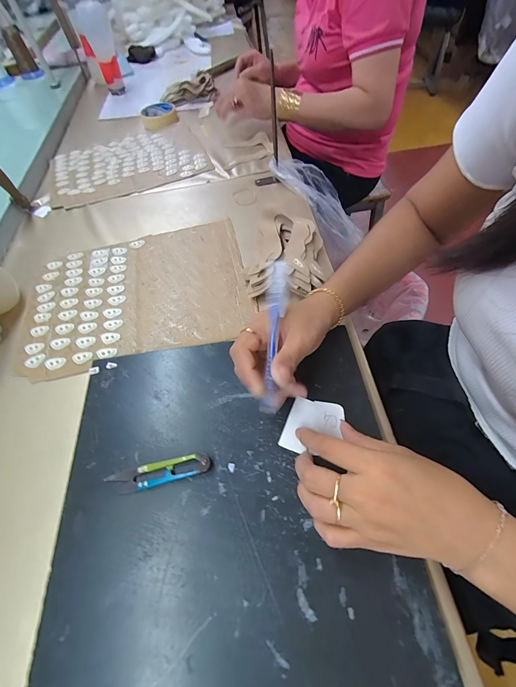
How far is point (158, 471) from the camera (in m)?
0.28
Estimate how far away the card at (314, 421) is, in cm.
29.6
